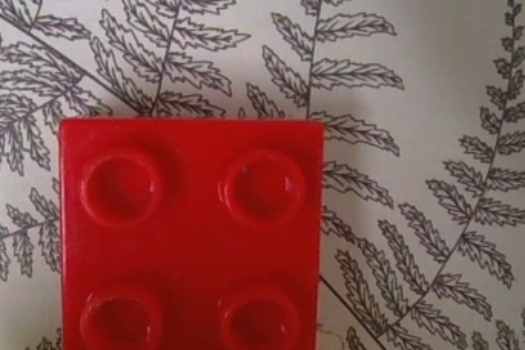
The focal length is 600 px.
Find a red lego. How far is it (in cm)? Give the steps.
Location: (192, 217)
Edges: (64, 328), (315, 330)
Size in the image = sqrt((315 - 64)^2 + (330 - 328)^2) = 251 px
True size ≈ 3.1 cm
Depth = focal length * true size / size in the image = 600 * 3.1 / 251 = 7.4 cm
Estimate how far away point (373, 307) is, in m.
0.093
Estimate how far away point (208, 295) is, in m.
0.073
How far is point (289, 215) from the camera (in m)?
0.070
